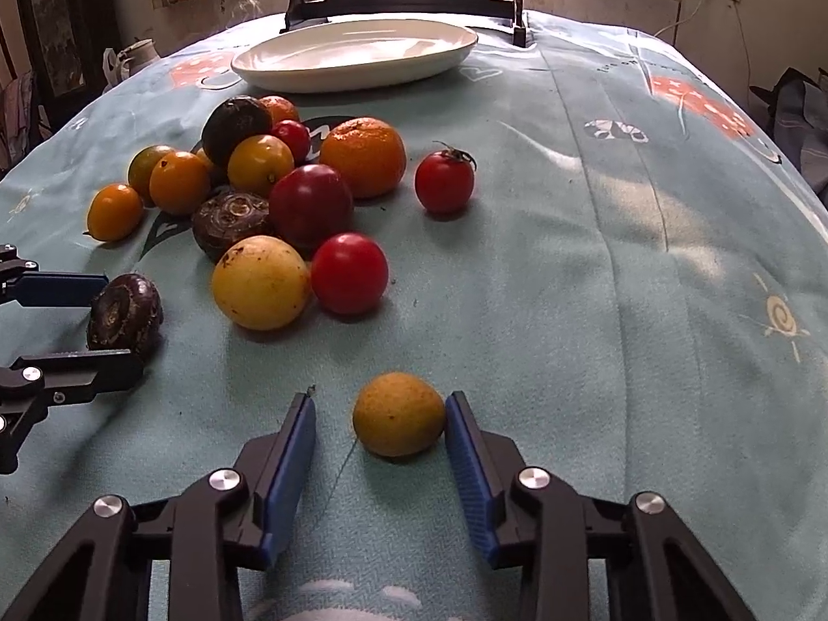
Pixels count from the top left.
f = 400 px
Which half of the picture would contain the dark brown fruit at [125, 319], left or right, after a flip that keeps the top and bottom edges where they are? Right
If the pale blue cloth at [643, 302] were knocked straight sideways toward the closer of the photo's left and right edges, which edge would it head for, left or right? Right
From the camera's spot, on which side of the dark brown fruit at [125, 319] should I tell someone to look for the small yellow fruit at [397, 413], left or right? Right
